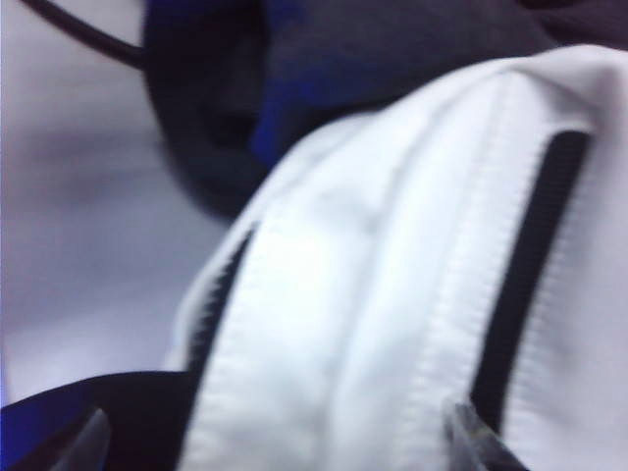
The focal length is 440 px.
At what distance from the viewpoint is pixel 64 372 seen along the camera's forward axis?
0.516ft

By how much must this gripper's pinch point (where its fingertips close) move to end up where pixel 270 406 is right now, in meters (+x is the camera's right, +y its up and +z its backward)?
(-0.002, -0.001, -0.003)

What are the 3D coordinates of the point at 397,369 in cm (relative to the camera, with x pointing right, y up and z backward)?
(1.7, -3.0, -9.9)

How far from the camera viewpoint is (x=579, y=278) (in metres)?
0.104

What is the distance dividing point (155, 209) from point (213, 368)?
0.121 m

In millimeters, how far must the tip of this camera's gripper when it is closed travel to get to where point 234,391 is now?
11

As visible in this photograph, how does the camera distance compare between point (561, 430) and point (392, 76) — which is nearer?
point (561, 430)

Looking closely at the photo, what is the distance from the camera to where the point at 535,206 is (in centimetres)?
10.9

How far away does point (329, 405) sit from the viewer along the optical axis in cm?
9.9

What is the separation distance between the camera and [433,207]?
0.108 meters

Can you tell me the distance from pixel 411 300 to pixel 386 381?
1.9 cm

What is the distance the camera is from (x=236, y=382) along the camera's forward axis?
0.325ft

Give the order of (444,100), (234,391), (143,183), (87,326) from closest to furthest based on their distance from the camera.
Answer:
1. (234,391)
2. (444,100)
3. (87,326)
4. (143,183)

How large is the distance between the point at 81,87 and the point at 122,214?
77mm

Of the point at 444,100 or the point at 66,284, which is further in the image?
the point at 66,284

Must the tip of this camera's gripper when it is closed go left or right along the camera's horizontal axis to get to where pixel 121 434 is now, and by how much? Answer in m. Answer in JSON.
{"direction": "left", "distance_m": 0.034}

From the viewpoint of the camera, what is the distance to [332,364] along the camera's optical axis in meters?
0.102

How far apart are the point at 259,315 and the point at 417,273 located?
0.038 meters

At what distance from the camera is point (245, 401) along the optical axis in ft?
0.322

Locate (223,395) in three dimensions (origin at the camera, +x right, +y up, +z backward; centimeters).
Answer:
(-2.1, -3.5, -9.8)

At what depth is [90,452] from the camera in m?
0.084

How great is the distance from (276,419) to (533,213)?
3.05 inches

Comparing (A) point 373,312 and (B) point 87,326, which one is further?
(B) point 87,326

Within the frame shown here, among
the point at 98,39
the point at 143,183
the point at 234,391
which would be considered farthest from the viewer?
the point at 98,39

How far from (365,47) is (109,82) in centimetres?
15.7

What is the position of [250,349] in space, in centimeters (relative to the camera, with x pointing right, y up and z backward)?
(-1.6, -2.7, -10.2)
